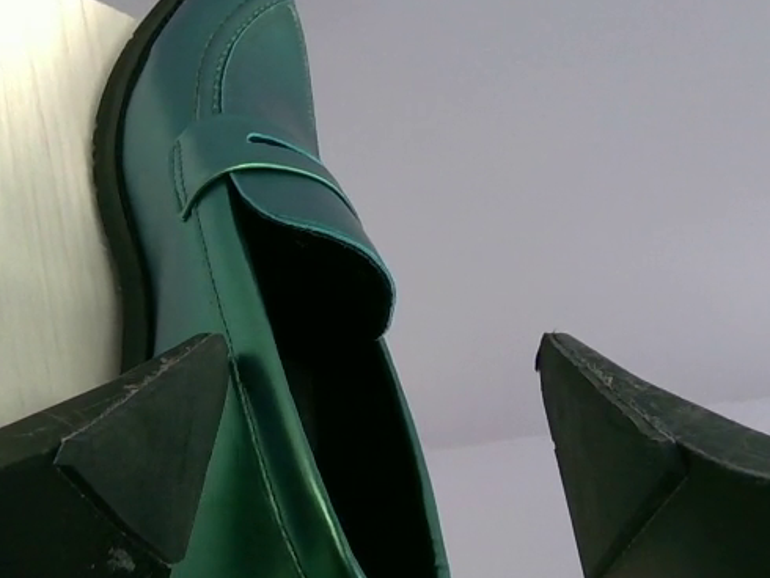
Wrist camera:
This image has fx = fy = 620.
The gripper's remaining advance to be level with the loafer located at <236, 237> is 31 mm.
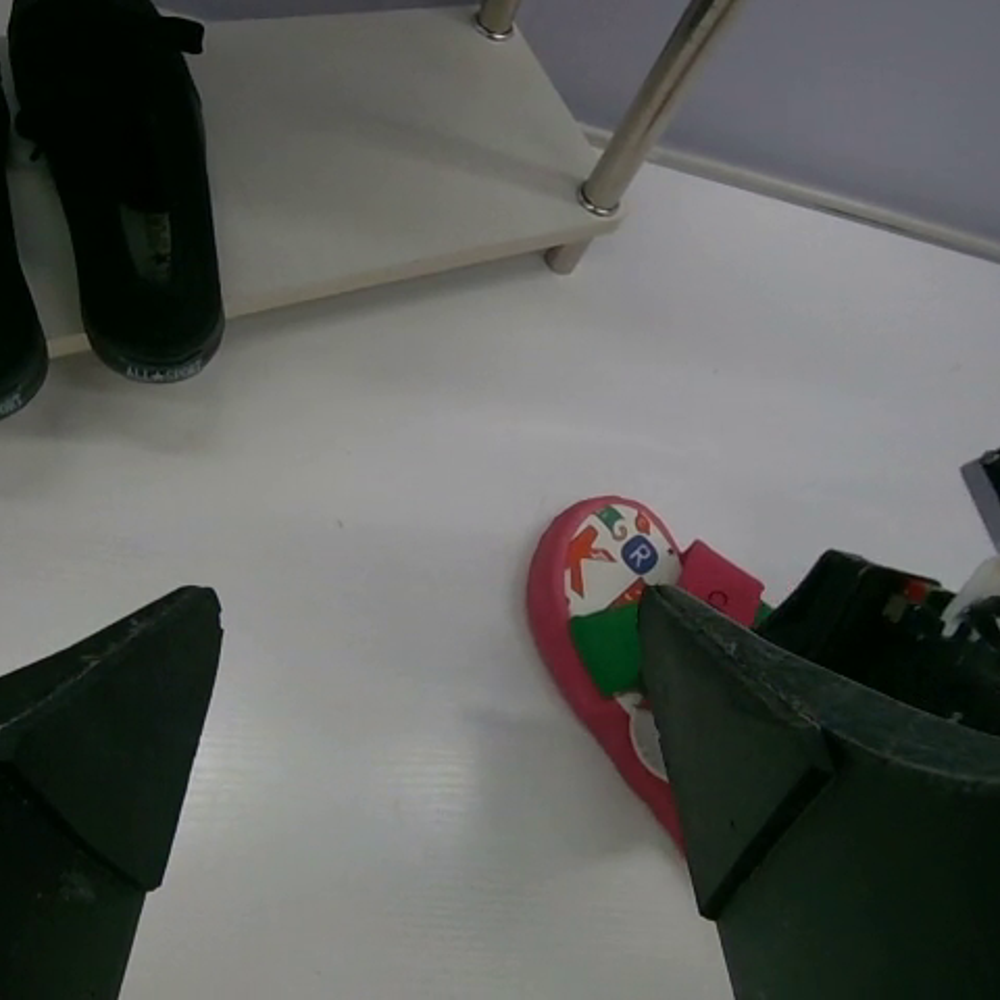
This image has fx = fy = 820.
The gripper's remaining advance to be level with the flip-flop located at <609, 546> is 198 mm.
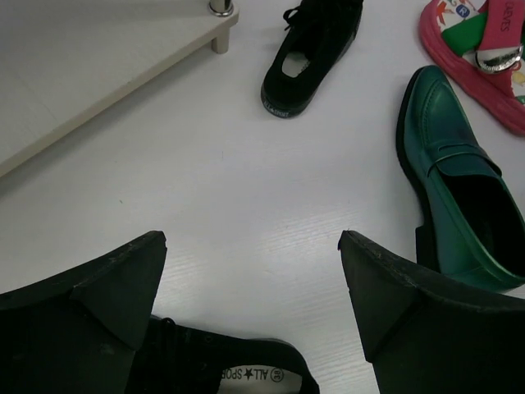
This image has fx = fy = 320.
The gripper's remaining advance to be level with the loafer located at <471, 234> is 87 mm.
